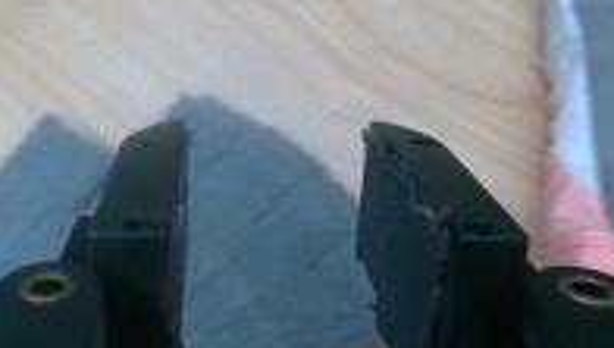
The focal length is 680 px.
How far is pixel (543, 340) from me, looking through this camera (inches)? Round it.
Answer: around 3 inches
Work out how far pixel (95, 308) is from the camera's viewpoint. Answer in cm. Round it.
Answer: around 7 centimetres
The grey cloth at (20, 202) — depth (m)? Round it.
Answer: around 0.20 metres
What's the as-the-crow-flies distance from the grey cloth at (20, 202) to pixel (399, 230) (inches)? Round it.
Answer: around 6 inches
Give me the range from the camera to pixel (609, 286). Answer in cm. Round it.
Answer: around 8 centimetres
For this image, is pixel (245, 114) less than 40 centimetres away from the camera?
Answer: yes
